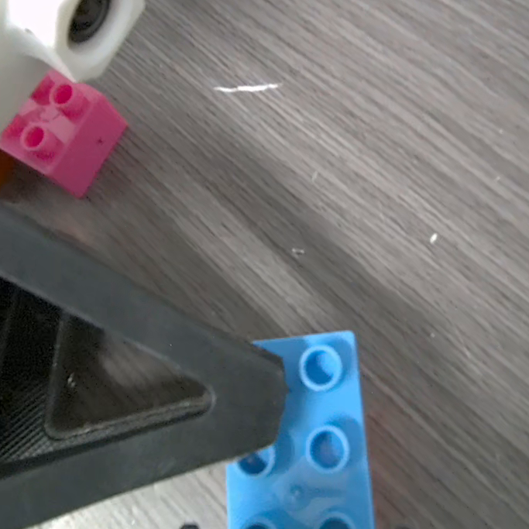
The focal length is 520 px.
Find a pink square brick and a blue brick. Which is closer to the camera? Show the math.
Pink square brick: at (63, 132), depth ~ 16.9 cm
Blue brick: at (300, 507), depth ~ 10.7 cm
Depths: 10.7 < 16.9
Answer: blue brick
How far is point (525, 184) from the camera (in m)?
0.16
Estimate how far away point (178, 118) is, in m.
0.18
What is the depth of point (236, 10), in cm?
19.4
